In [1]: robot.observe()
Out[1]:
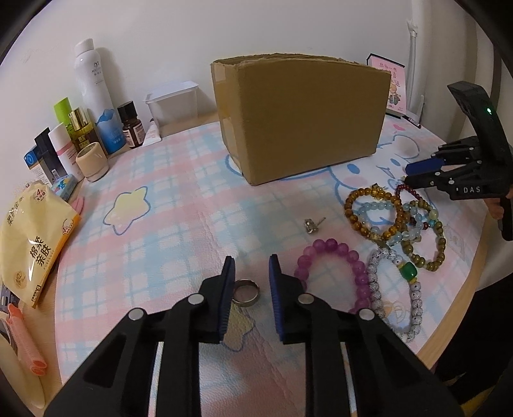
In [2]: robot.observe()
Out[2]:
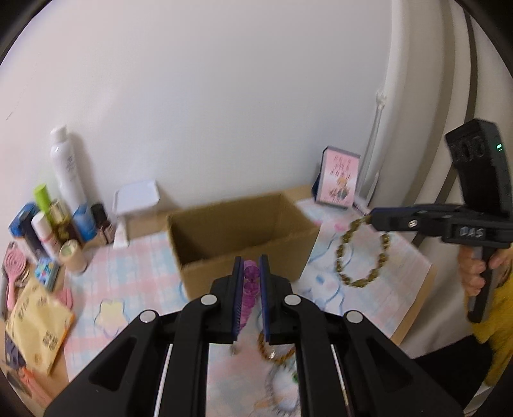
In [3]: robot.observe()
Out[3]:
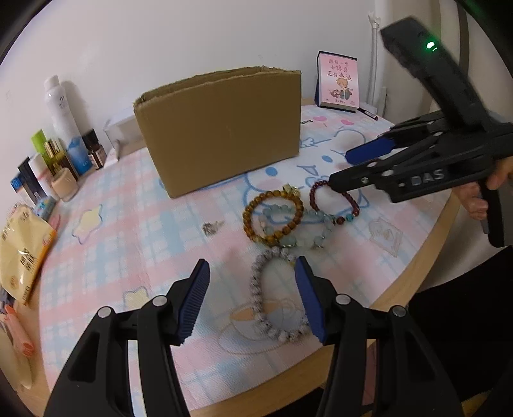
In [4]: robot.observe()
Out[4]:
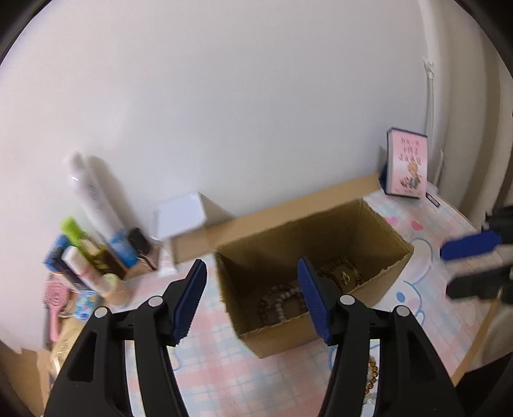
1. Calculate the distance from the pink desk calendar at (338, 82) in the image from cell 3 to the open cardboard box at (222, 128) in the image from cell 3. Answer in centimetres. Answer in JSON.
{"answer_cm": 38.2}
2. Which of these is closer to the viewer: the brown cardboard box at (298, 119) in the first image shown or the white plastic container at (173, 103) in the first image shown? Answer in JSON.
{"answer": "brown cardboard box"}
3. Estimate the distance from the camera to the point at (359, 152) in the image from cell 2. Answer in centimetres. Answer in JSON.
{"answer_cm": 68.7}
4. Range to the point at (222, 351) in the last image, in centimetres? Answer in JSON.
{"answer_cm": 20.0}
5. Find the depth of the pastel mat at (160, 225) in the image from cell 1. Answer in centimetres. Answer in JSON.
{"answer_cm": 16.2}
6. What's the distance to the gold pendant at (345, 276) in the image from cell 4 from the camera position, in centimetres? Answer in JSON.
{"answer_cm": 24.7}
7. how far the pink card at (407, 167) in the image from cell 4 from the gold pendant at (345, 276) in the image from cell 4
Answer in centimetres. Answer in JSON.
{"answer_cm": 29.4}
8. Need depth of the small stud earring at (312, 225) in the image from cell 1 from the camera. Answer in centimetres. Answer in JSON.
{"answer_cm": 15.2}
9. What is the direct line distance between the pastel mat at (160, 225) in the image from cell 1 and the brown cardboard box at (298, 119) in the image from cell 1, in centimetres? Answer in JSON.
{"answer_cm": 14.9}
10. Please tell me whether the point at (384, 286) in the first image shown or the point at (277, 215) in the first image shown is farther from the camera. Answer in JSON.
{"answer": "point at (277, 215) in the first image shown"}
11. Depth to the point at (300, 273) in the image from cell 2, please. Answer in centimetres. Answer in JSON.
{"answer_cm": 28.9}
